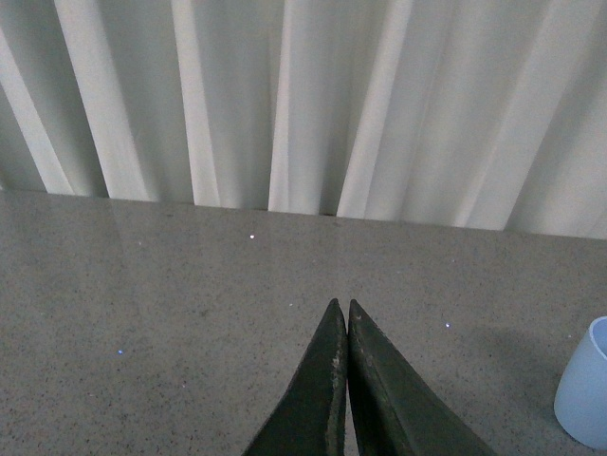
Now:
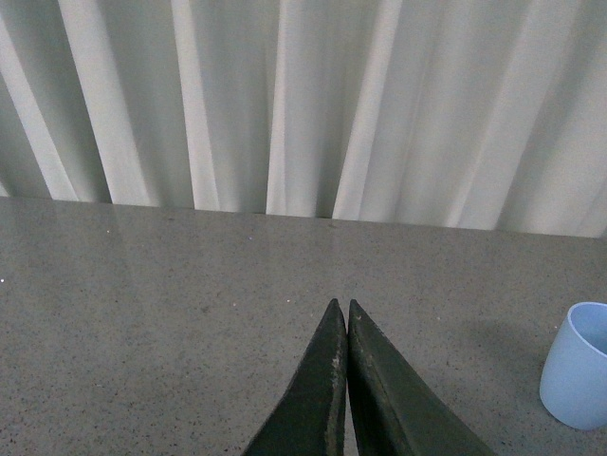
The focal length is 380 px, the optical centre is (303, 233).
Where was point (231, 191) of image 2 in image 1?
[232, 187]
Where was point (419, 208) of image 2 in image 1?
[427, 207]
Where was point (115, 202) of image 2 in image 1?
[112, 197]
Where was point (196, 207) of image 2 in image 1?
[196, 203]
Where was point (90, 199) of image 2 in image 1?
[86, 193]
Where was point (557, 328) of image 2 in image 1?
[572, 338]
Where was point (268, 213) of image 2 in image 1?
[271, 210]
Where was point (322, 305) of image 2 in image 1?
[325, 307]
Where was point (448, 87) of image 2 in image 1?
[460, 82]
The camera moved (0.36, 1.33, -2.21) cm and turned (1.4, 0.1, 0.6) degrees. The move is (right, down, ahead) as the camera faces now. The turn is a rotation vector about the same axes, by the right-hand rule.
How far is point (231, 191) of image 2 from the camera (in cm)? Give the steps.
In image 1: (232, 187)
Lens distortion: small
Without the rotation = (232, 187) rotated by (-1.4, -0.1, -0.6) degrees = (231, 197)
Shift in y = 197 - 191 = 6 px, too small to triangulate
Depth ~ 67.5 cm
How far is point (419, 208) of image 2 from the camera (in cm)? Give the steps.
In image 1: (427, 207)
Lens distortion: small
Without the rotation = (427, 207) rotated by (-1.4, -0.1, -0.6) degrees = (426, 215)
Shift in x = 426 - 419 = 7 px, too small to triangulate
Depth ~ 67.9 cm
